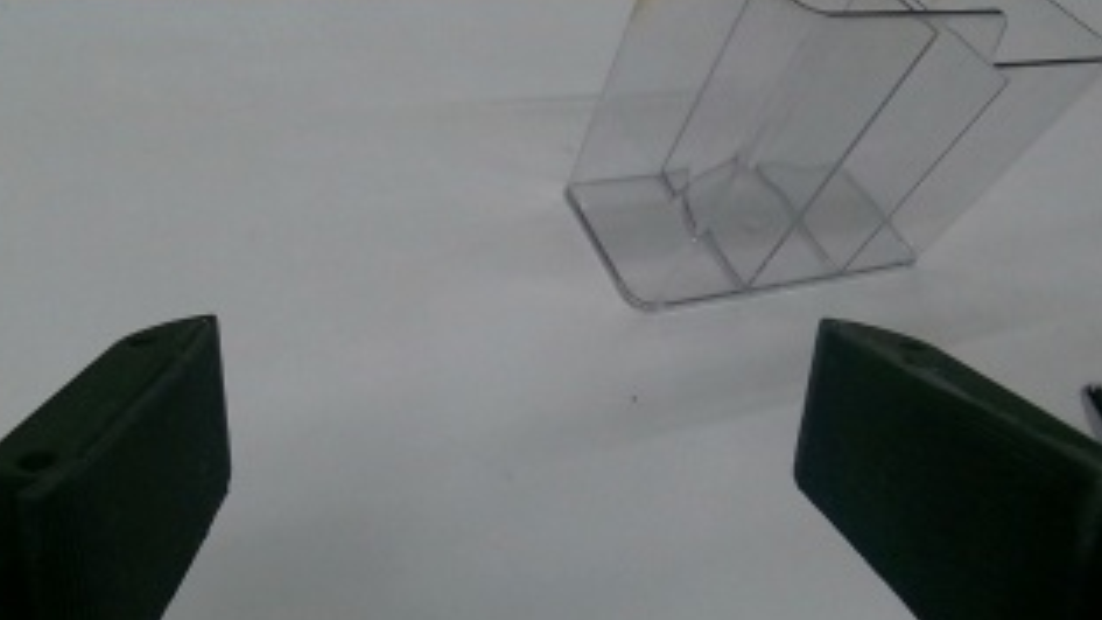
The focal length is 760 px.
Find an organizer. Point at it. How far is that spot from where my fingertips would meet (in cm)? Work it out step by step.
Where the fingertips would meet: at (533, 367), depth: about 11.2 cm
Organizer: at (848, 68), depth: about 17.8 cm
Ahead = object depth - fingertip depth = 17.8 - 11.2 = 6.6 cm
Right of the fingertips: about 8.0 cm
Down from the fingertips: about -6.9 cm
Total distance = sqrt(ahead^2 + right^2 + down^2) = sqrt(6.6^2 + 8.0^2 + (-6.9)^2) = 12.5 cm
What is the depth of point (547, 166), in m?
0.28
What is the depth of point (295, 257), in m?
0.23
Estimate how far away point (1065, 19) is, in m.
0.22
